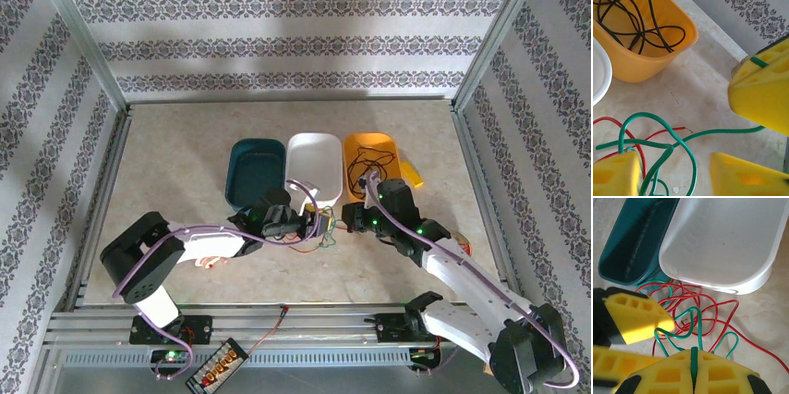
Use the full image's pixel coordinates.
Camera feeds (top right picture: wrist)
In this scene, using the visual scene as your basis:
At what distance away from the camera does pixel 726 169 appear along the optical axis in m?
0.077

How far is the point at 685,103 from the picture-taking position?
0.904ft

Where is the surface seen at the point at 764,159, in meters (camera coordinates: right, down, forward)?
(0.123, 0.105, 0.309)

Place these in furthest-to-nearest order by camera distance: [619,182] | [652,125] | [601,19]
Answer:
[601,19], [652,125], [619,182]

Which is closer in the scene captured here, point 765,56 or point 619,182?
point 619,182

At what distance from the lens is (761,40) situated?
53.8 cm

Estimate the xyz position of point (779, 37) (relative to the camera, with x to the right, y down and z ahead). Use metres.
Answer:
(0.246, -0.171, 0.514)

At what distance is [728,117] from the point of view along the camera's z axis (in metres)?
0.315

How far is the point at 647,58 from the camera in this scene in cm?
18.5

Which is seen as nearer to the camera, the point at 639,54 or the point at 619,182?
the point at 619,182

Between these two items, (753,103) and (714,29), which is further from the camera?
(714,29)

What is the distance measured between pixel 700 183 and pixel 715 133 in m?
0.083

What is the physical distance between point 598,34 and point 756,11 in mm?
471

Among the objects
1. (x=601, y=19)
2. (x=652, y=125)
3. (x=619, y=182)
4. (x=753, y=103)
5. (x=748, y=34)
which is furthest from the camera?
(x=748, y=34)

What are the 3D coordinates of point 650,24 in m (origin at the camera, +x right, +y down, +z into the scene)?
(-0.075, -0.136, 0.315)

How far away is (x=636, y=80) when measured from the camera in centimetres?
22.6

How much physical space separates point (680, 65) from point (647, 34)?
8.1cm

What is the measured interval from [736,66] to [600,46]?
1.011 feet

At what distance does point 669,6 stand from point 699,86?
14.5 centimetres

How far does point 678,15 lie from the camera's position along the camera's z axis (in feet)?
0.950

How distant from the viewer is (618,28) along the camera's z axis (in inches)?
10.72

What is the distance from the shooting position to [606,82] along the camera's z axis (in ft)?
0.469

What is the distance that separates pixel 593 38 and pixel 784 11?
0.497 meters
